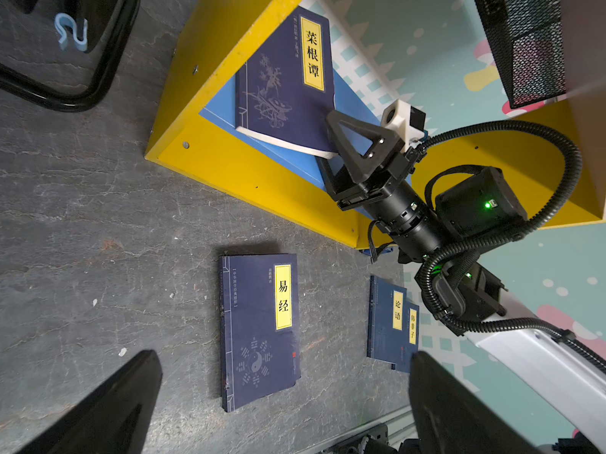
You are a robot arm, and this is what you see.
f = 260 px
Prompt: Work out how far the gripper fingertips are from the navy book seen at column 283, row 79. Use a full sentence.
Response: Right now, the navy book seen at column 283, row 79 is 26.4 cm from the gripper tips.

